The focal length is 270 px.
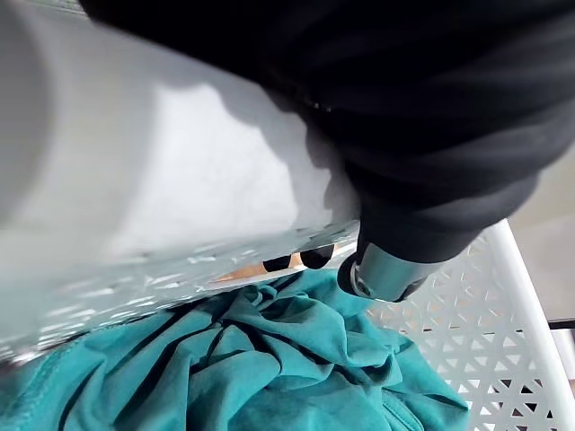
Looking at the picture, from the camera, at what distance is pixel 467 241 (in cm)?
6.6

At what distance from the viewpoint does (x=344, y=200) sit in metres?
0.070

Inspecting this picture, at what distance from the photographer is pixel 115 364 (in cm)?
10.8

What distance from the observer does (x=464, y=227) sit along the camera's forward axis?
6.0cm

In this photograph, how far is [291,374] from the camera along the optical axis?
0.121 meters

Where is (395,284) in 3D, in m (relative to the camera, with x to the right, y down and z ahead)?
(0.031, 0.018, 0.082)

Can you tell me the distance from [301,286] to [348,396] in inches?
2.20

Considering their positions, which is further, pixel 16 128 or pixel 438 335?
pixel 438 335

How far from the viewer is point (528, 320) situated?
0.486 ft

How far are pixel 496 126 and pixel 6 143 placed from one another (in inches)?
2.88

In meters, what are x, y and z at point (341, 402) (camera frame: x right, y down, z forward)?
(0.021, 0.080, 0.123)

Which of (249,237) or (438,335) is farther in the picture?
(438,335)

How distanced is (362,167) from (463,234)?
0.091 feet

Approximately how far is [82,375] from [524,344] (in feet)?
0.698

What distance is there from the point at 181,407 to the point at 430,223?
0.106 m

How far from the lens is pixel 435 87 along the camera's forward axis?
0.044 meters

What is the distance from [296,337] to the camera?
0.422 ft

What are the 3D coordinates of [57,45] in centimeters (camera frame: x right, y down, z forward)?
(-2.9, -2.2, 3.2)

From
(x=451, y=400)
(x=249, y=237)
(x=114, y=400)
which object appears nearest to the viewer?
(x=249, y=237)

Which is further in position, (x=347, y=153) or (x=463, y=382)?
(x=463, y=382)

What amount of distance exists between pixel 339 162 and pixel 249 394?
3.83 inches

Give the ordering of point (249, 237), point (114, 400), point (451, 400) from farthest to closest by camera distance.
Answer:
point (451, 400), point (114, 400), point (249, 237)

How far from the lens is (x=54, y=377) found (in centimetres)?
9.3
